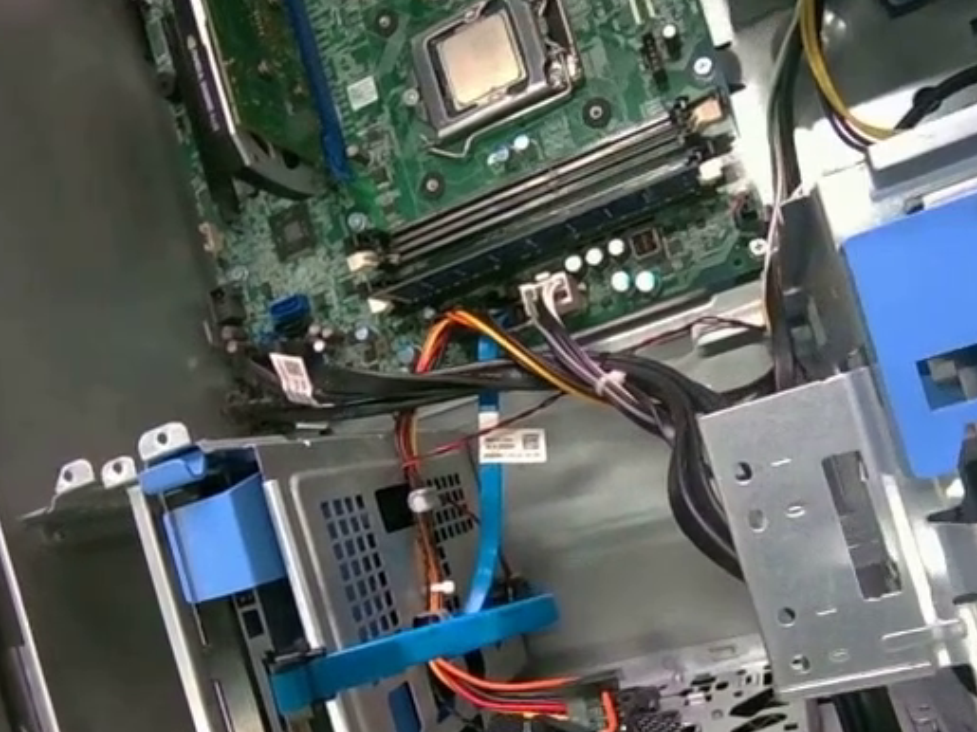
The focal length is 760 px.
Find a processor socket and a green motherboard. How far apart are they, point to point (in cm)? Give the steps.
Processor socket: at (499, 59), depth ~ 30.6 cm
Green motherboard: at (541, 80), depth ~ 30.2 cm
Offset in the image plane ~ 2.0 cm
Depth offset = 30.6 - 30.2 = 0.4 cm
Distance = sqrt(offset in the image plane**2 + depth offset**2) = sqrt(2.0**2 + 0.4**2) = 2.0 cm
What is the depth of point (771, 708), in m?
0.258
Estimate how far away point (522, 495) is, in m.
0.341
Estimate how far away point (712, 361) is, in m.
0.303
